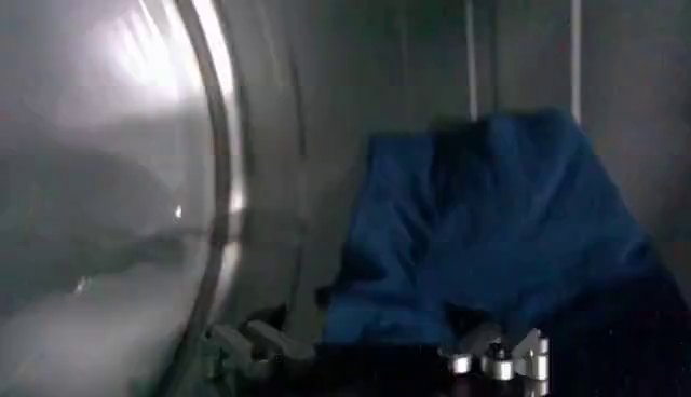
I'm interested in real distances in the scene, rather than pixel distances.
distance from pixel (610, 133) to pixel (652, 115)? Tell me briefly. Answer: Straight line: 27 mm.
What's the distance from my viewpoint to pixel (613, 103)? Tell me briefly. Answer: Close to 263 mm.
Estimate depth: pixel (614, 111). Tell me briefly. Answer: Looks like 264 mm.
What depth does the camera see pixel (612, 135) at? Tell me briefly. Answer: Roughly 265 mm.
